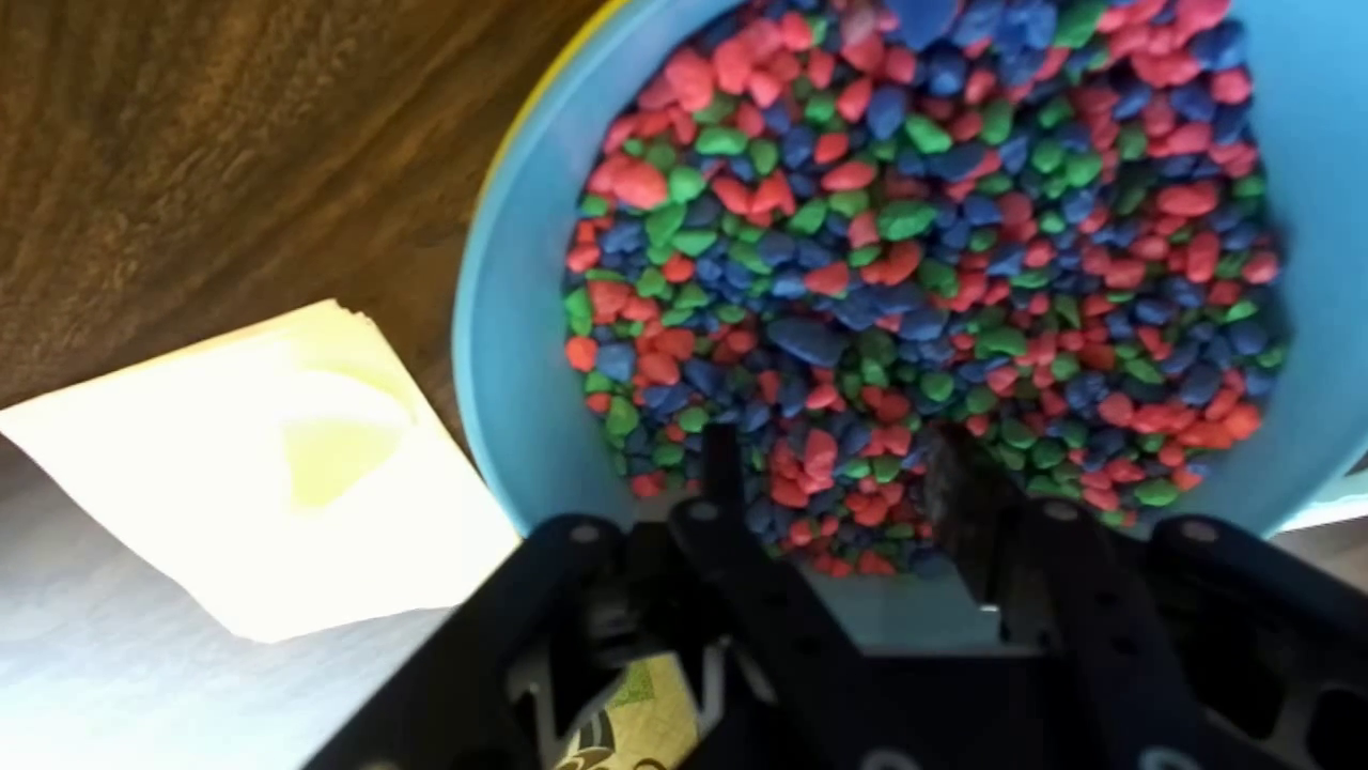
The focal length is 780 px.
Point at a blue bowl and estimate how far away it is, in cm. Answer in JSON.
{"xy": [524, 354], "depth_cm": 15.4}
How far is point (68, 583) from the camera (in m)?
0.284
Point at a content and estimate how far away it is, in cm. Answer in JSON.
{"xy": [910, 247], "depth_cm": 15.1}
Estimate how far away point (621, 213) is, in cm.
15.3
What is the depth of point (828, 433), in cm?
18.0
